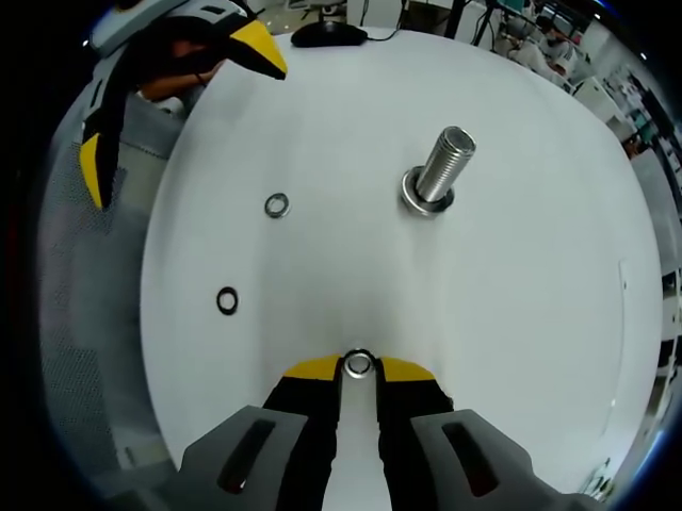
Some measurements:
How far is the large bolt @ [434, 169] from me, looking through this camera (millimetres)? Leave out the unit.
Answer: 105
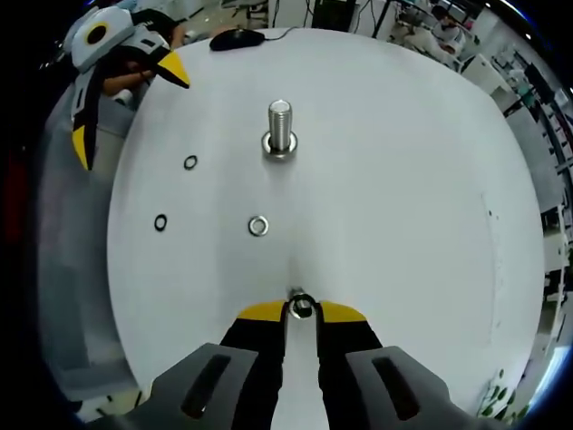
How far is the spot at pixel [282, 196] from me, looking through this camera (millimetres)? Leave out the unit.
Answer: 183
